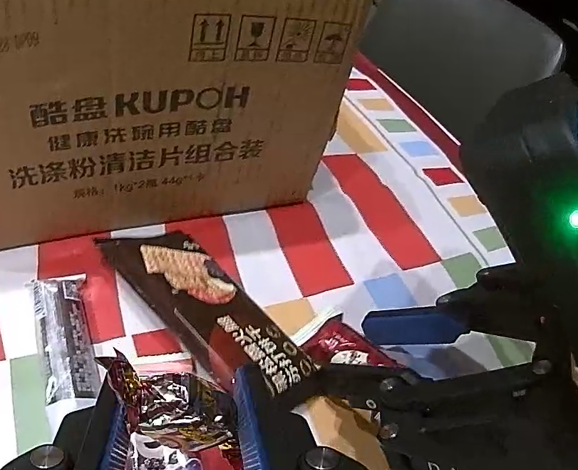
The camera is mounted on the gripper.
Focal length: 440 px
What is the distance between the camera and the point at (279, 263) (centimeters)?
26 cm
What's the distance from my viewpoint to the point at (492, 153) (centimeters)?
9 cm
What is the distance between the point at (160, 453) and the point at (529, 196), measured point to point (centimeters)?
16 cm
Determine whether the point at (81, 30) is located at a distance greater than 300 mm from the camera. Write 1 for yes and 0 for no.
0
